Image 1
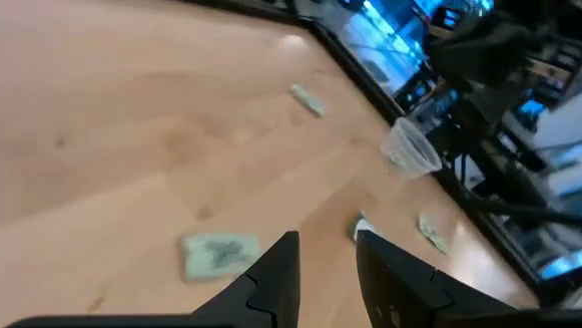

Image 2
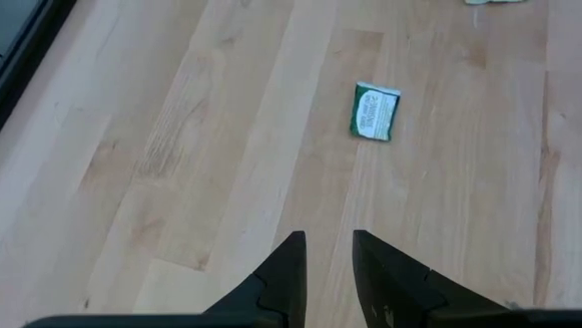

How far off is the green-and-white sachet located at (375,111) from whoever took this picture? 27.7 centimetres
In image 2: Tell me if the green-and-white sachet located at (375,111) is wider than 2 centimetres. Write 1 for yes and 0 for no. 1
